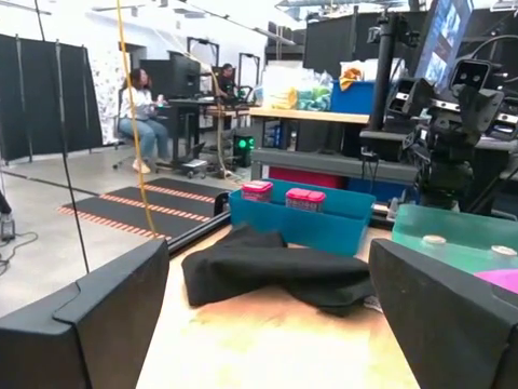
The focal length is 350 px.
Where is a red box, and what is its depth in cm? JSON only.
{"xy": [257, 189], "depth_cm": 66.7}
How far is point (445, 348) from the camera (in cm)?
7.4
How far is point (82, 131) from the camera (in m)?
5.437
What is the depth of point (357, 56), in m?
2.474
